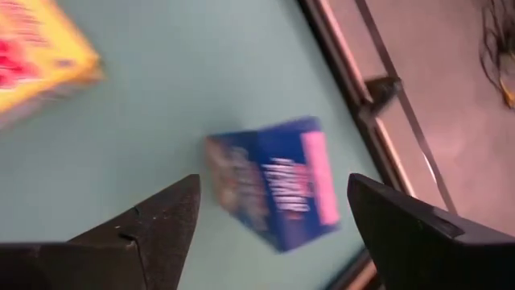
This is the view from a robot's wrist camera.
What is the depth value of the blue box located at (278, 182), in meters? 0.140 m
